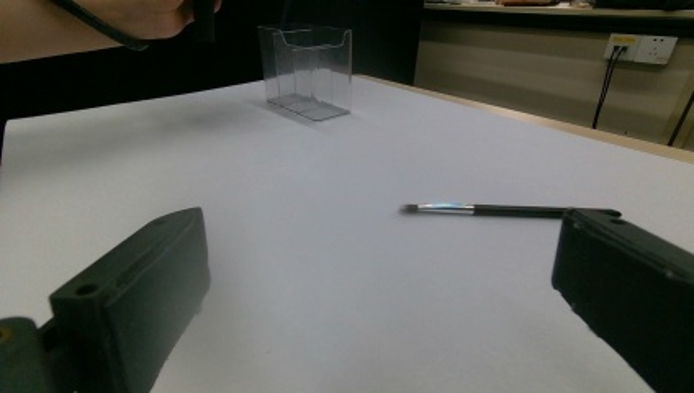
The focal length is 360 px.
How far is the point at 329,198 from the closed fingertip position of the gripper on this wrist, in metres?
0.172

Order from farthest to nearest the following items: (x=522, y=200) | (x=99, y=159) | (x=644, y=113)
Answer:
(x=644, y=113), (x=99, y=159), (x=522, y=200)

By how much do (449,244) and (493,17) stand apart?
59.89 inches

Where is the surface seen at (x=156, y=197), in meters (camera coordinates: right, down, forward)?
(-0.155, 0.001, 0.290)

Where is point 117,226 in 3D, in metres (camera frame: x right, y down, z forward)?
(-0.166, 0.022, 0.257)

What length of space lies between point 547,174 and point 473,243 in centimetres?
13.3

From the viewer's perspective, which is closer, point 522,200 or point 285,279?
point 285,279

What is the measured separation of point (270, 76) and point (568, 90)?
1304 millimetres

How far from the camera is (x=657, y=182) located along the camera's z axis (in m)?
0.295

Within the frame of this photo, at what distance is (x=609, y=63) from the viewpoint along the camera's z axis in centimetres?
120.0

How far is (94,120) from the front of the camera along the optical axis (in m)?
0.456

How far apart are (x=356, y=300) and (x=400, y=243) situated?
0.186 feet

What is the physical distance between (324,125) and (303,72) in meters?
0.065

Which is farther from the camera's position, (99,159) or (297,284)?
(99,159)

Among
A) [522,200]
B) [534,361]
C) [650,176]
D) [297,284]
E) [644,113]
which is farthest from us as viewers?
[644,113]

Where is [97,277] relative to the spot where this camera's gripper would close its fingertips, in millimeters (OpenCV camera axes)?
(-48, 6, -57)

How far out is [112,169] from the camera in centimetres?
33.5

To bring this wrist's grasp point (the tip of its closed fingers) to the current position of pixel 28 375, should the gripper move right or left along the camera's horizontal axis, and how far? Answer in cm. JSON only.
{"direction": "left", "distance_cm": 4.8}

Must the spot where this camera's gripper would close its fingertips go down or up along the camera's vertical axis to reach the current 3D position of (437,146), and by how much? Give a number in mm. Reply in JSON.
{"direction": "up", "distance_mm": 57}

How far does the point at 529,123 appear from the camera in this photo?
0.422 metres

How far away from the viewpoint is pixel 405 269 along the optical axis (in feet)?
0.696

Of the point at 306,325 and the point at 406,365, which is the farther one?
the point at 306,325

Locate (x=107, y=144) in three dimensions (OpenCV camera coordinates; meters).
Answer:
(-0.261, -0.056, 0.386)

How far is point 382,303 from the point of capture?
0.623 feet

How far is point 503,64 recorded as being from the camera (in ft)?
4.858

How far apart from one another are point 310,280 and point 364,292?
3.2 cm

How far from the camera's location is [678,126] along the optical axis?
1.164 metres
